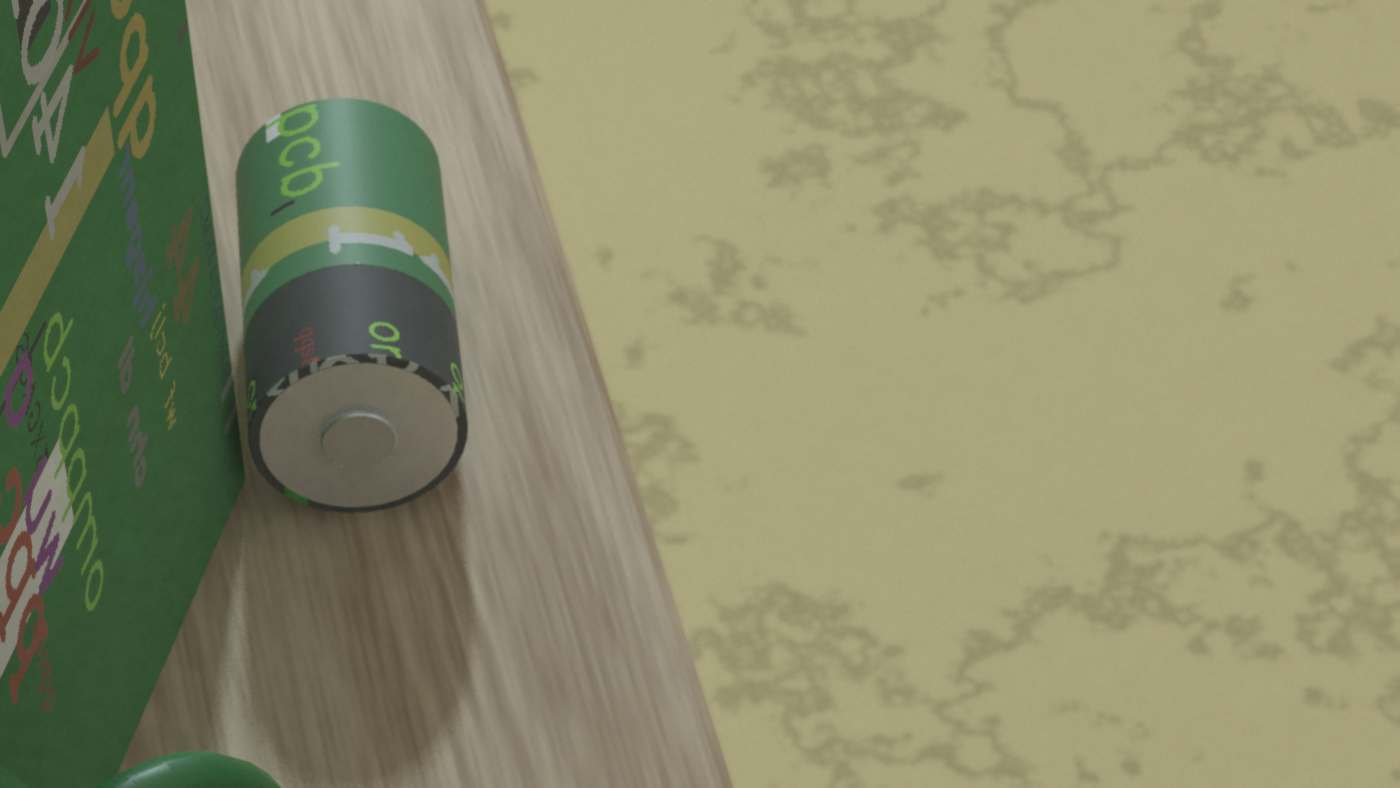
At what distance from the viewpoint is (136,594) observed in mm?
582

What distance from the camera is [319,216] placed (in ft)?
2.05

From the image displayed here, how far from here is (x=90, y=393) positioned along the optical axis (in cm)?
54.9

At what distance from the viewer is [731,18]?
1.96 metres

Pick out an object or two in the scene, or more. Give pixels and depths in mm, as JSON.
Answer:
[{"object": "battery", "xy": [348, 308], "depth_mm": 609}]

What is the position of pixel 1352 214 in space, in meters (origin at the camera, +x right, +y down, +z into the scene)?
(0.296, -0.081, 1.848)

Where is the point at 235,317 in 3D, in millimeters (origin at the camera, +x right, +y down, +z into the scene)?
(-75, -12, 657)

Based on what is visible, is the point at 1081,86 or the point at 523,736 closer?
the point at 523,736

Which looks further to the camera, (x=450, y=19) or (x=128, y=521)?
(x=450, y=19)

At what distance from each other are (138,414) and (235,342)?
83 mm

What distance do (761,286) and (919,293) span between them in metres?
0.07

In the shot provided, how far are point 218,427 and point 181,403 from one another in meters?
0.02

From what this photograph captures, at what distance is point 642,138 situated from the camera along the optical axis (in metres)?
1.89

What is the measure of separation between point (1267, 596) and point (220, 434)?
3.636 ft

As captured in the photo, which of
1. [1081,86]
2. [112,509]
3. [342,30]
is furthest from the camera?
[1081,86]

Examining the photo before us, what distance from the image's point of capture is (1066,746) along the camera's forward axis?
161.7 centimetres

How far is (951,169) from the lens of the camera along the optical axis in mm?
1875

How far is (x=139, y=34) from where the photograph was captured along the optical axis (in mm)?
548
